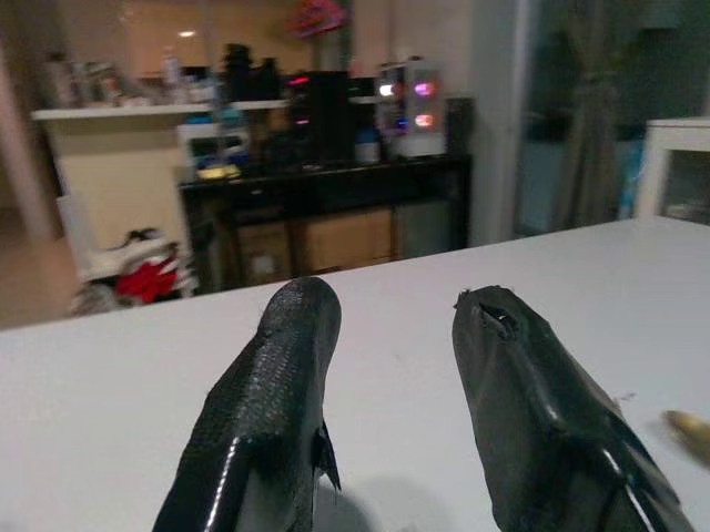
Prompt: From the camera's point of view, is pixel (x=392, y=503) or pixel (x=665, y=215) farther away?
Response: Pixel (x=665, y=215)

Prompt: From the camera's point of view, is pixel (x=686, y=423) or pixel (x=295, y=284) farther away?
Response: Pixel (x=686, y=423)

Prompt: camera to pixel (x=234, y=377) distance pls
Response: 65 mm

Prompt: the depth at pixel (x=293, y=336)?
Response: 72 mm

Prompt: Depth to pixel (x=260, y=346), please.
Response: 70 mm

Prompt: How far would I have to move to get from pixel (x=293, y=336) to pixel (x=234, y=377) in a straight line?
Response: 11 mm

